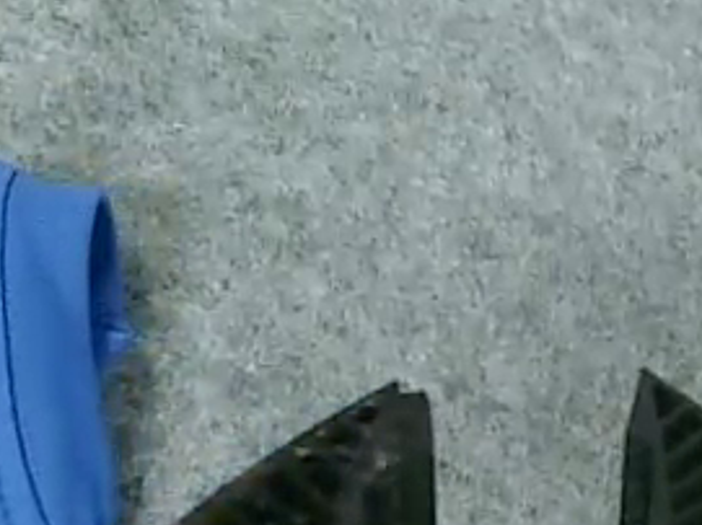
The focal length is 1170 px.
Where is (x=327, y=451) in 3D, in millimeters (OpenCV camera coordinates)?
(-2, 20, 123)

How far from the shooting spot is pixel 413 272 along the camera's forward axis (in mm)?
282

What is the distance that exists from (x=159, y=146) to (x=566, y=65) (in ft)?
0.362

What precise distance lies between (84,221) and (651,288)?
14.3cm

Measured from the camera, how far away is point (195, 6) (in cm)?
28.0

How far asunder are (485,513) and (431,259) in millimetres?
62

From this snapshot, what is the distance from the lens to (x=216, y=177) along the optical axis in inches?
10.72

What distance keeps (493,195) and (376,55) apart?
0.148ft

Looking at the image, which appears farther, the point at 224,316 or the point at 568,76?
the point at 568,76

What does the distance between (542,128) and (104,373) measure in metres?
0.126

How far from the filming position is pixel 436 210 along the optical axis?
288 millimetres

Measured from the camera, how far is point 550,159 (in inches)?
11.89

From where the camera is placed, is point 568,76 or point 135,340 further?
point 568,76

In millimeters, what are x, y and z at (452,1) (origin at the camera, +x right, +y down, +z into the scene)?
(26, -68, 303)

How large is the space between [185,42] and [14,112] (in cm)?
4.1

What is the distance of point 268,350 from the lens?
26.7cm

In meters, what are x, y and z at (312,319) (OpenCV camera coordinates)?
(-0.009, 0.013, 0.272)

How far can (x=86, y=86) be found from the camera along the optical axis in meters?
0.268

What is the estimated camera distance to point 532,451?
281mm

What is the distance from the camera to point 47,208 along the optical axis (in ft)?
0.834
